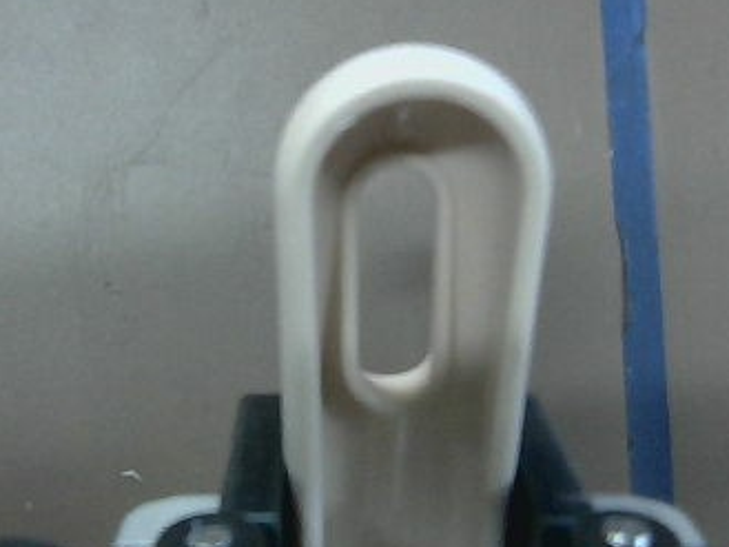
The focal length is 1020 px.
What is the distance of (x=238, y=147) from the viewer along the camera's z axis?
24.8cm

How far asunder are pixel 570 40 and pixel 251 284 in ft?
0.322

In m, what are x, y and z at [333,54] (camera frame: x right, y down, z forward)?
(-0.008, -0.054, 0.249)

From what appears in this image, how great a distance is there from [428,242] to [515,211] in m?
0.114

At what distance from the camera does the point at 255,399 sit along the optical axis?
148 mm

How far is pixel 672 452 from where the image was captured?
0.823 ft

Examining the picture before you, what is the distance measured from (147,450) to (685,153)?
0.148 meters

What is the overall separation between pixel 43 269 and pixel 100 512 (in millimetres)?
60

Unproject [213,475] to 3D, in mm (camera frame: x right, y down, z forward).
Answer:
(-36, 48, 247)

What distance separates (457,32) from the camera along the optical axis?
250mm

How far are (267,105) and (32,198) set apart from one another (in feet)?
0.203

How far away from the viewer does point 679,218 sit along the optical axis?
251 mm

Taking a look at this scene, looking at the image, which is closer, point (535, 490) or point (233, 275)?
point (535, 490)

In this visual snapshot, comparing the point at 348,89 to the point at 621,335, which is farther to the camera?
the point at 621,335

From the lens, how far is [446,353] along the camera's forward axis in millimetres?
146

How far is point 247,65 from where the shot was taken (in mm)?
249

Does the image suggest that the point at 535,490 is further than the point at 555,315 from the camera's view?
No

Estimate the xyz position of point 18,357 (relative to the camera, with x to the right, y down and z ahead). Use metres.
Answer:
(-0.084, 0.020, 0.246)

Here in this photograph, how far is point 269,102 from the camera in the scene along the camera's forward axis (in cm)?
24.9

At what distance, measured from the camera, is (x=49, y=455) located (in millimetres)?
246

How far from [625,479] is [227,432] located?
0.096 meters
